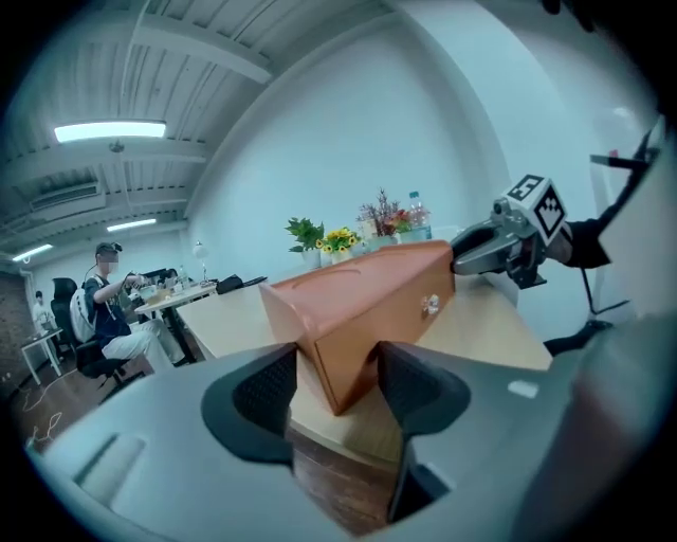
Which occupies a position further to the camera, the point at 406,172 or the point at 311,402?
the point at 406,172

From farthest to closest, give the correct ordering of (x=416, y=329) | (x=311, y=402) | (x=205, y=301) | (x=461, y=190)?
(x=461, y=190)
(x=205, y=301)
(x=416, y=329)
(x=311, y=402)

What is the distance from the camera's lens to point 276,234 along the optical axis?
1.611 meters

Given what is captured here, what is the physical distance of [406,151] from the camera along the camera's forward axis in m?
0.836

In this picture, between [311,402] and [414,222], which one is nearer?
[311,402]

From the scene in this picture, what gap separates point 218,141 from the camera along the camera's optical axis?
170.3cm

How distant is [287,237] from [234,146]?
1.655 meters

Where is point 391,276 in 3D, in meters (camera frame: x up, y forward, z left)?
(-0.008, 0.141, -0.048)

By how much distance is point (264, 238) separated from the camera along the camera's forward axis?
1732mm

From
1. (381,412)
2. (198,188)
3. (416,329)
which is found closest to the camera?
(381,412)

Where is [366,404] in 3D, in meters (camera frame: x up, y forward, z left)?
(-0.097, 0.092, -0.020)

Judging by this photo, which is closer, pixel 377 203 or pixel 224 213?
pixel 377 203

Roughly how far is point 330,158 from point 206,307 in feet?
4.090

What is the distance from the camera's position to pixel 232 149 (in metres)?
1.680

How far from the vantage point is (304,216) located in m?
1.369

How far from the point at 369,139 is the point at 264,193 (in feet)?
3.923

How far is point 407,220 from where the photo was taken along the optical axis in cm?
51.0

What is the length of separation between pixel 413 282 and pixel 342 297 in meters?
0.067

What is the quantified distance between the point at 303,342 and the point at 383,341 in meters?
0.058

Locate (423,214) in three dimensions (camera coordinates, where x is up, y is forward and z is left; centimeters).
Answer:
(17.6, 46.7, -27.5)

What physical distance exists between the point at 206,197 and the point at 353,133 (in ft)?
9.778

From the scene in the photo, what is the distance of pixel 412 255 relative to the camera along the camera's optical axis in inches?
8.24

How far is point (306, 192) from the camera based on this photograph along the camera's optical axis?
1.290 metres
